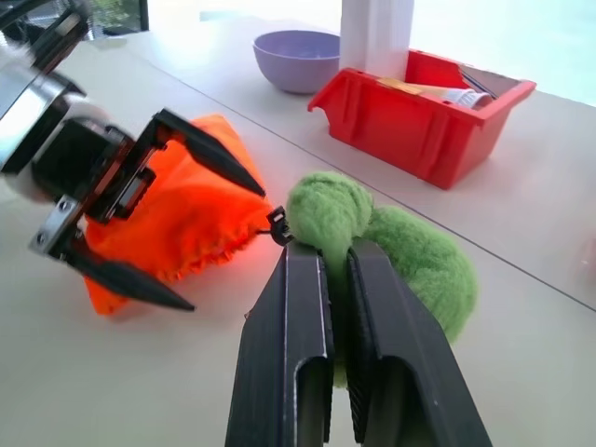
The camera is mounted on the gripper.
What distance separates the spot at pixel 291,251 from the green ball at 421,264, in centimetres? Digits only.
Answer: 4.0
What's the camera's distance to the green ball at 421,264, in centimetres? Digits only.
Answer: 9.8
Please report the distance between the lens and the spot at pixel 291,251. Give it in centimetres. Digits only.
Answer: 8.0
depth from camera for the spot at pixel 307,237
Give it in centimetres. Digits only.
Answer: 8.2
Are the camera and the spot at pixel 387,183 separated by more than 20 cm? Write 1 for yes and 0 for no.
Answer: 1
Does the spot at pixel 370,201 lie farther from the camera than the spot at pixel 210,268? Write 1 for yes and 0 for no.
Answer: 0
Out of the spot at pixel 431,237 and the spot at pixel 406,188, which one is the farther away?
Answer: spot at pixel 406,188
